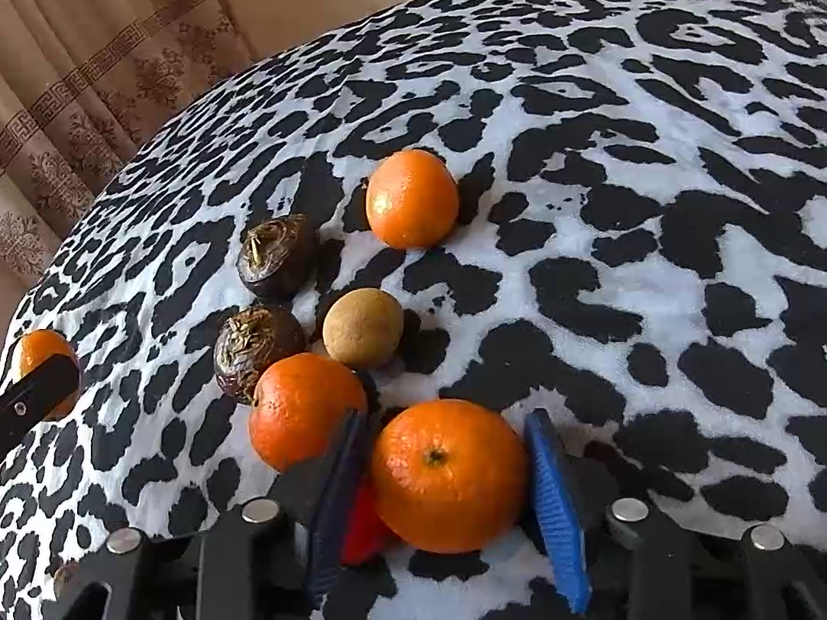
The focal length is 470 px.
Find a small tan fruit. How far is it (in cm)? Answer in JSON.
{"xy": [363, 326], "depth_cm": 14.9}
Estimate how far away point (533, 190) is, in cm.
18.1
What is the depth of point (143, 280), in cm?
26.3
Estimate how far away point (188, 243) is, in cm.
26.1
